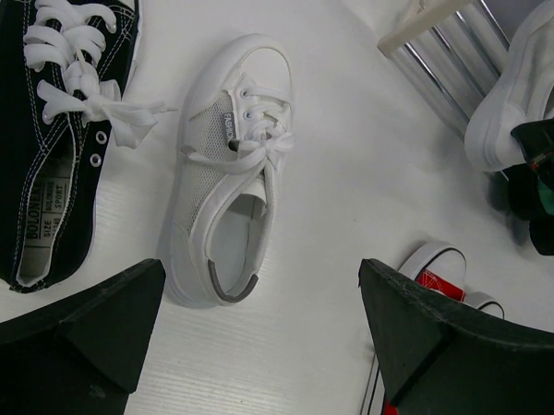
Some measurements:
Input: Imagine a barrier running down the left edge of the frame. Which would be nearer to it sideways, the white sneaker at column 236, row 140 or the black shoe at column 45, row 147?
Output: The black shoe.
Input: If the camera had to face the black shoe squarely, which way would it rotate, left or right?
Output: Left.
